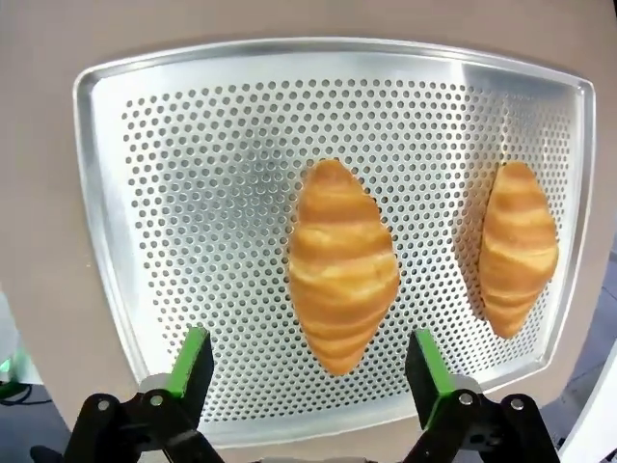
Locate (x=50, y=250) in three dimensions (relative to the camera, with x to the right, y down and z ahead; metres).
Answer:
(-0.185, 0.009, 0.201)

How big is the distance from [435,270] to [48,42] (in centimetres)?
32.3

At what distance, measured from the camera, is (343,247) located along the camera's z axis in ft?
0.616

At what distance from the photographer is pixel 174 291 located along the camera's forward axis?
223mm

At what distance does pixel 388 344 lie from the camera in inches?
10.43

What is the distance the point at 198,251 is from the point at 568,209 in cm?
31.6

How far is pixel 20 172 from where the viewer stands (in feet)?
0.591

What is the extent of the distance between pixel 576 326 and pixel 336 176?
1.156 ft

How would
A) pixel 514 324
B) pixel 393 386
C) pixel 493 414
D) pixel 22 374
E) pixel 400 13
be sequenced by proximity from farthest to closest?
pixel 22 374, pixel 393 386, pixel 514 324, pixel 400 13, pixel 493 414

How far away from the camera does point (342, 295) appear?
0.622 feet

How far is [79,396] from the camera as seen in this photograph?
24.2 centimetres

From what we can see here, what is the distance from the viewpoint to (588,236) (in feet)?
0.910

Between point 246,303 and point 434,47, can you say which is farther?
point 246,303

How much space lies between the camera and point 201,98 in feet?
0.620

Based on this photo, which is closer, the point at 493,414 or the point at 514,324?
the point at 493,414

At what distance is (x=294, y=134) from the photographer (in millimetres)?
204

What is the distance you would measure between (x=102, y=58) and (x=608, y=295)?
2258 mm

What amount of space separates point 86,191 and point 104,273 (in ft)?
0.181

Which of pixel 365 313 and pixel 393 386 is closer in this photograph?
pixel 365 313

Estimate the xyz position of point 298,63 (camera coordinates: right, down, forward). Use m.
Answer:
(-0.007, -0.105, 0.191)

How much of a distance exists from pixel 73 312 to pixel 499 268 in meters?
0.316

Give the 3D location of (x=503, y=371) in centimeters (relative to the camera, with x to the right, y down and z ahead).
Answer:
(20.3, 14.0, 30.7)

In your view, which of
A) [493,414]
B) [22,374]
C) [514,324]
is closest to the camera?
[493,414]
